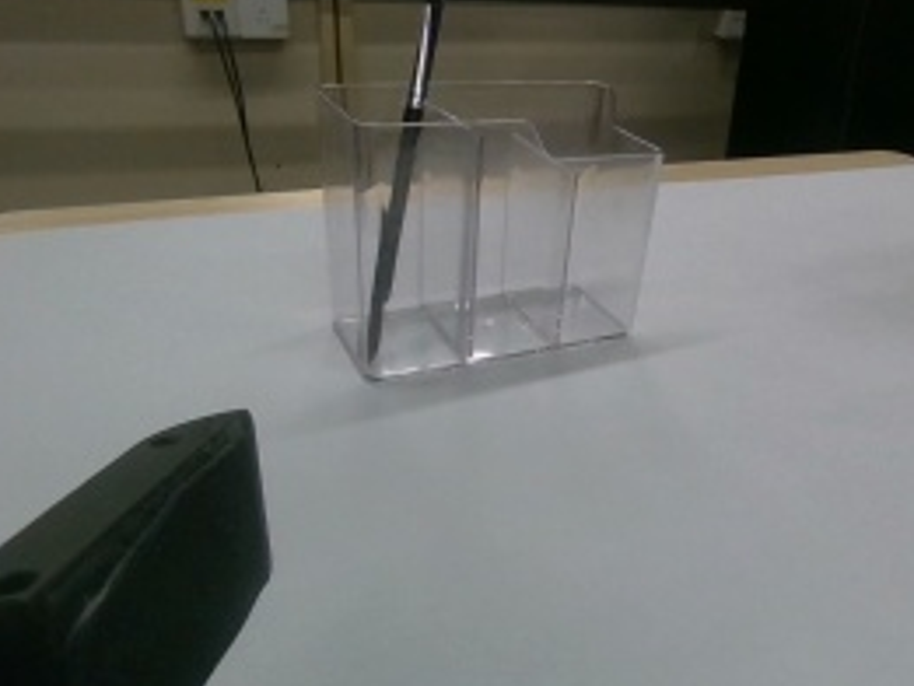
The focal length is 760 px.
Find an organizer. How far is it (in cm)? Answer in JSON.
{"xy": [523, 232], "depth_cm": 29.4}
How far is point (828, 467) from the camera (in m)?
0.28
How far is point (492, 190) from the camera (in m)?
0.28
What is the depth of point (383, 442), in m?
0.27
